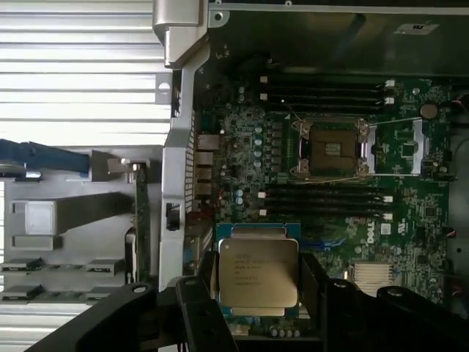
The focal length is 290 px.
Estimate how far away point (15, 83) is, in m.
0.387
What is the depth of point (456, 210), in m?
0.356
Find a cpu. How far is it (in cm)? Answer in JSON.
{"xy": [259, 273], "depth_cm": 13.7}
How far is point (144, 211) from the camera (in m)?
0.313
